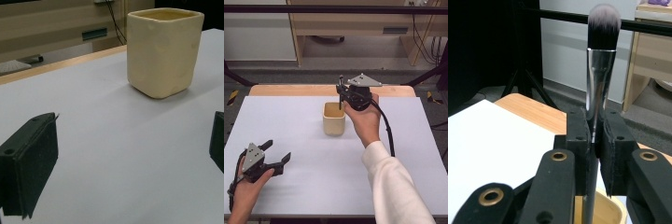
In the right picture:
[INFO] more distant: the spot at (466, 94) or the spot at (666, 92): The spot at (666, 92).
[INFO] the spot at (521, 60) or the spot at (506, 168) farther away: The spot at (521, 60).
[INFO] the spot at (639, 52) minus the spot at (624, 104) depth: -0.24 meters.
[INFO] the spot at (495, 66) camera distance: 1.40 meters.
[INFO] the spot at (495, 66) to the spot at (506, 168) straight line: 1.16 meters.
